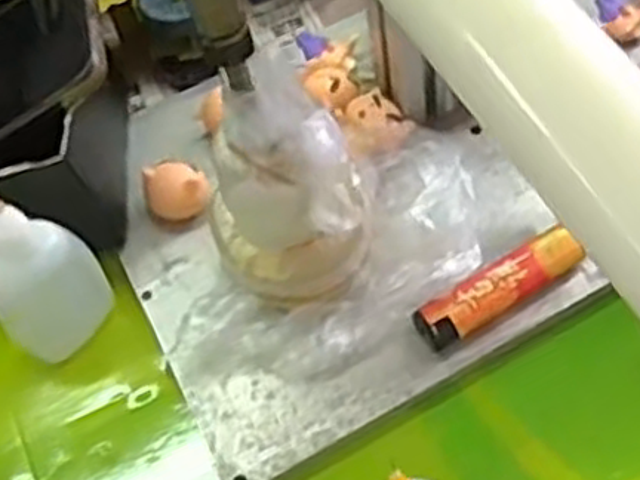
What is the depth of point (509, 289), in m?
0.401
